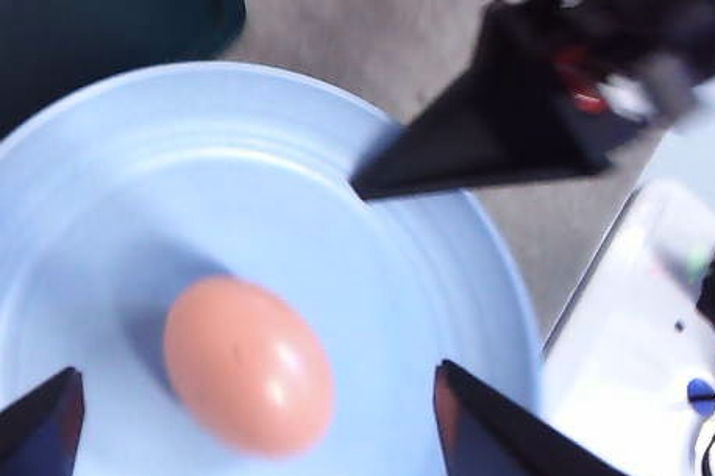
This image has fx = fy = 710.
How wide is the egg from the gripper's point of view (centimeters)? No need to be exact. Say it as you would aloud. four centimetres
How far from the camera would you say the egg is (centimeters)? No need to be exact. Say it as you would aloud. twenty centimetres
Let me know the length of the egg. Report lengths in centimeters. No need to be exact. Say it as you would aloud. six centimetres
